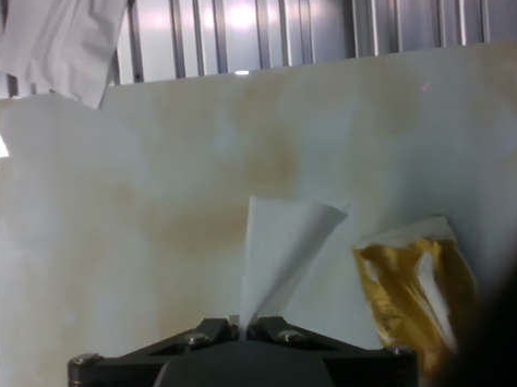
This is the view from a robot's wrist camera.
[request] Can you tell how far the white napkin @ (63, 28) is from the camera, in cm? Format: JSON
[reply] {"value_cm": 45.0}
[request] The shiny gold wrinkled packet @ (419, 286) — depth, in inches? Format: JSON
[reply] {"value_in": 15.8}
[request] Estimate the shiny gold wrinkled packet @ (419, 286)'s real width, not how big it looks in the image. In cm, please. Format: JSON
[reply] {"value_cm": 9.1}
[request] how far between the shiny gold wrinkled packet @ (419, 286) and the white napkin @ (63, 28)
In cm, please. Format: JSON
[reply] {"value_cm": 38.3}
